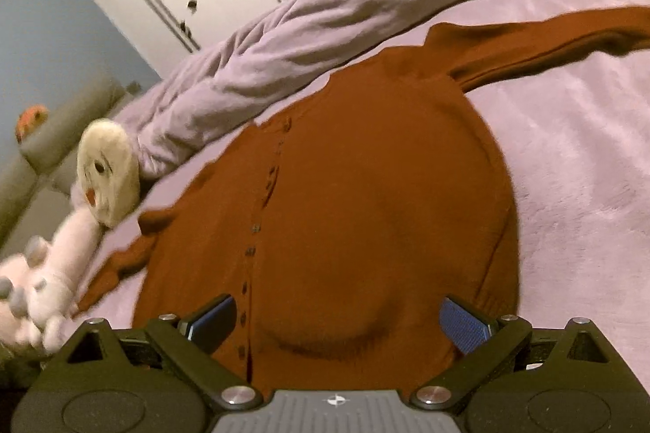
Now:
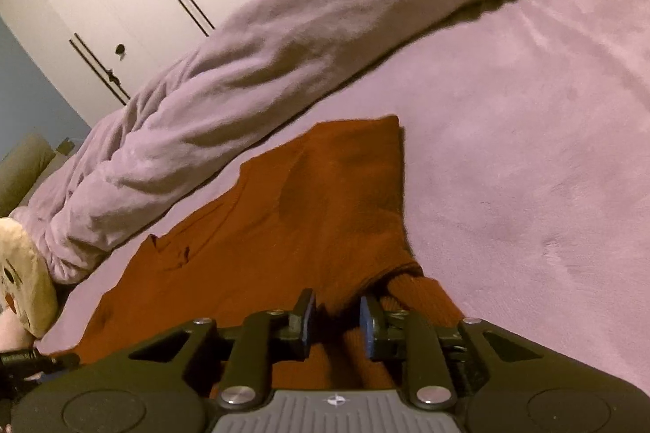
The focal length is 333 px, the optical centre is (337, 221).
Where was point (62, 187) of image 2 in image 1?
[150, 106]
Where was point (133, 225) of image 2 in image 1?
[231, 122]
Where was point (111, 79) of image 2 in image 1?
[183, 29]
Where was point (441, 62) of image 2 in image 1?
[466, 19]
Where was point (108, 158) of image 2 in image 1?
[209, 75]
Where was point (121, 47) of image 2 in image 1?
[194, 1]
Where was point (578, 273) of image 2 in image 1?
[511, 93]
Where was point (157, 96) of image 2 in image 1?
[254, 33]
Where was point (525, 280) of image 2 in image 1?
[485, 97]
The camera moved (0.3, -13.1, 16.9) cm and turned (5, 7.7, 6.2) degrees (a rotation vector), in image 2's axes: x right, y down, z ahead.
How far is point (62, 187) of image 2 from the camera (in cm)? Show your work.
Same point in image 1: (150, 106)
Lens distortion: too large to triangulate
Estimated depth ≈ 70.2 cm
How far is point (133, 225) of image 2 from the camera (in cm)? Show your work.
Same point in image 1: (231, 122)
Lens distortion: too large to triangulate
Estimated depth ≈ 47.5 cm
